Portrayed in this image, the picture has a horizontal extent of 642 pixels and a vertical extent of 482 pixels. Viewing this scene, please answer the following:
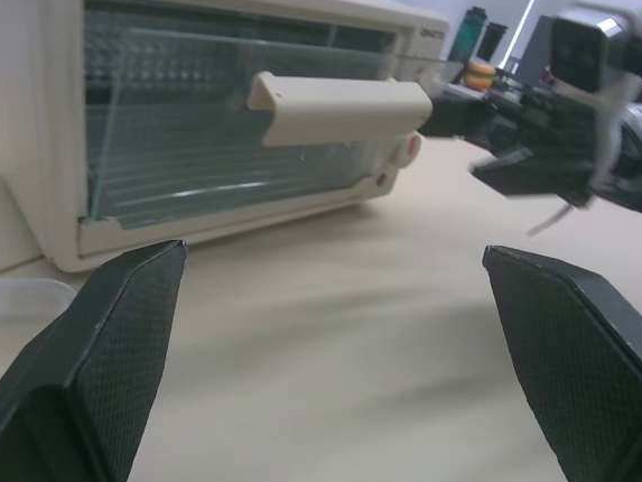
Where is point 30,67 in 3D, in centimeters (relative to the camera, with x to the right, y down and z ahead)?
(-13.2, -7.9, 19.3)

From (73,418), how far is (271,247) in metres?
0.28

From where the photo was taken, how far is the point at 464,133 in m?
0.35

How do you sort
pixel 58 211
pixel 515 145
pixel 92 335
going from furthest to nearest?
1. pixel 515 145
2. pixel 58 211
3. pixel 92 335

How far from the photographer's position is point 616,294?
7.2cm

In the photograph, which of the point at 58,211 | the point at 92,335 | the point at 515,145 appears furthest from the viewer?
the point at 515,145

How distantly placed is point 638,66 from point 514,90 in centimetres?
8.6

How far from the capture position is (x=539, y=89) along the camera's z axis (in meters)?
0.30

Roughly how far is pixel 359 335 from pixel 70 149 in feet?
0.64

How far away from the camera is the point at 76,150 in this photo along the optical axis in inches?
8.43

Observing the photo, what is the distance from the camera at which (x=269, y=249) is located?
337mm

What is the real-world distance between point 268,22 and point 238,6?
28 millimetres

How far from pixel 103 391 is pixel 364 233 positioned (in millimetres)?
337

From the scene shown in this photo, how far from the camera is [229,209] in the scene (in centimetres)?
30.8

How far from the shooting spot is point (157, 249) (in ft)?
0.28

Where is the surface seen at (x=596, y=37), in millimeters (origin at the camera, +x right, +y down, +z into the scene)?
(154, -114, 247)

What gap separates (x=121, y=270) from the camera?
0.07m

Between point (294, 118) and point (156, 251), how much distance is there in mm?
156

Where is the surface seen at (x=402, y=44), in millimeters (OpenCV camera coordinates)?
(60, -145, 321)

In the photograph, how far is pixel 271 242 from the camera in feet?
1.13

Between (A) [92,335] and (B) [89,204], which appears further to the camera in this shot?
(B) [89,204]

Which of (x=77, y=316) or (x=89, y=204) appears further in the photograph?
(x=89, y=204)

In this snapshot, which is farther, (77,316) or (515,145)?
(515,145)
